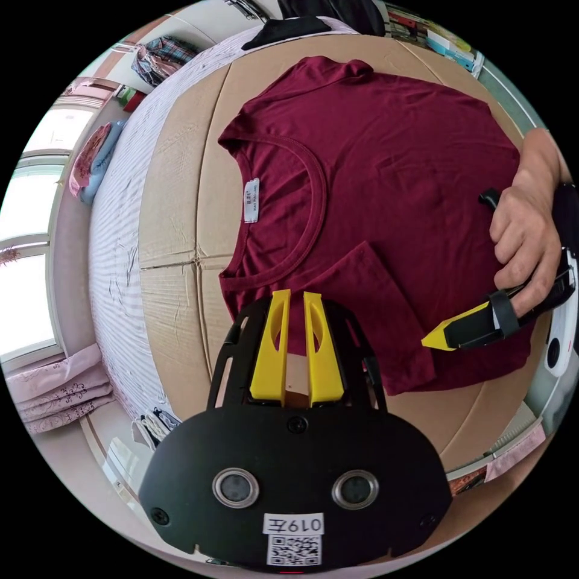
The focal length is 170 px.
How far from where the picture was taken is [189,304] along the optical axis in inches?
14.59

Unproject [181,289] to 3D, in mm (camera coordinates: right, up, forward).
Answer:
(-275, 9, 374)

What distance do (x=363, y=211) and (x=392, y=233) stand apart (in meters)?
0.054

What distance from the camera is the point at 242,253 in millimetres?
296

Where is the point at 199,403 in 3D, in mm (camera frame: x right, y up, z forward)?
(-295, -352, 431)

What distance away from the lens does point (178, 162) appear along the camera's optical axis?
1.111 ft

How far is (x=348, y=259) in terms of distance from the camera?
234mm

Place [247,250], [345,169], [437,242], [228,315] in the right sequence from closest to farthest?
1. [437,242]
2. [345,169]
3. [247,250]
4. [228,315]

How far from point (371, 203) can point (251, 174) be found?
0.220m

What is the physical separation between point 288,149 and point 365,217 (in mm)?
183

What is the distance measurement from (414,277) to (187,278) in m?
0.455

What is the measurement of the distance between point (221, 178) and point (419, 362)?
51.1 cm

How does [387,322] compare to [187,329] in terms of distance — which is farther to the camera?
[187,329]

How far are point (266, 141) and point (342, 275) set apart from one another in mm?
291

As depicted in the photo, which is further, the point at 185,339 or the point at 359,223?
the point at 185,339

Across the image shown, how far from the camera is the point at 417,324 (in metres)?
0.214

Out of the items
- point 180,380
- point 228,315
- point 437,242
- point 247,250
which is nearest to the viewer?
point 437,242

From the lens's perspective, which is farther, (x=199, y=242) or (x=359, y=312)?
(x=199, y=242)

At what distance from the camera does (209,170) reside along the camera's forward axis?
0.307 m

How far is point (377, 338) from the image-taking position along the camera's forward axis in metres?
0.239

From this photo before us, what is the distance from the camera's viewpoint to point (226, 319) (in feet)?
1.109

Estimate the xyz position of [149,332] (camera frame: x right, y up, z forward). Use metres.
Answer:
(-0.508, -0.140, 0.473)

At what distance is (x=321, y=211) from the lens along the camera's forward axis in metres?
0.238
